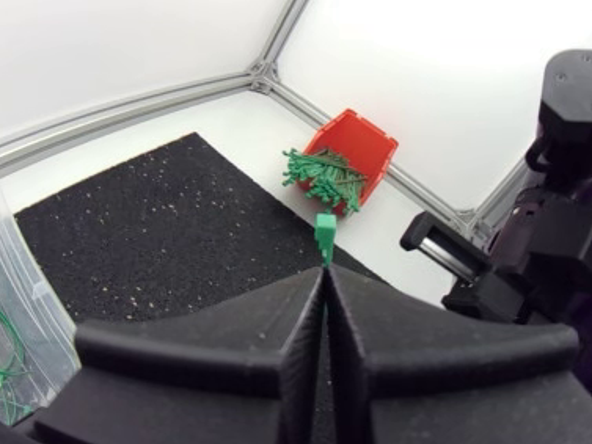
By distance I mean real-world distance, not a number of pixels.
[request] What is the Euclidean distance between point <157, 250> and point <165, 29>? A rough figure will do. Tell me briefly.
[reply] Straight line: 0.40 metres.
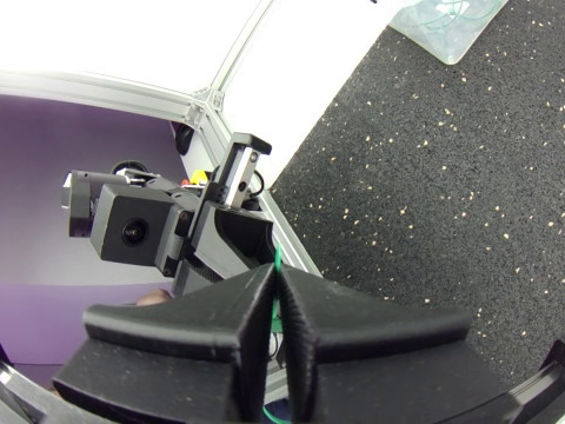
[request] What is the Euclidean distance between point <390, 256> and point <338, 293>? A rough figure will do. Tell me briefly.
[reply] Straight line: 0.29 metres.
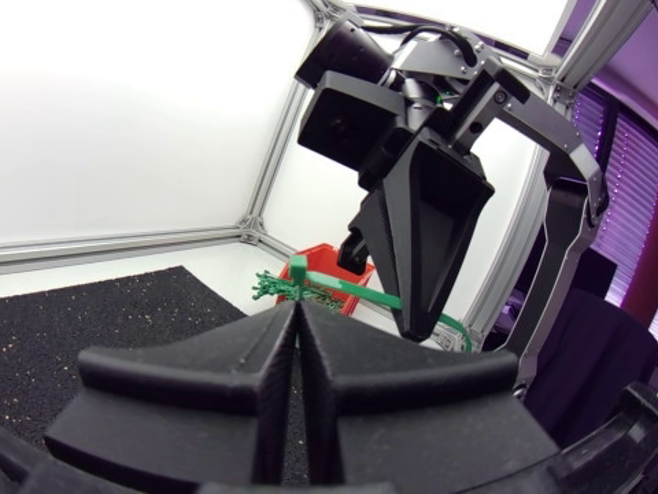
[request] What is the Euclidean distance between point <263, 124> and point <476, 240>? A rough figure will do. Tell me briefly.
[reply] Straight line: 0.66 metres.
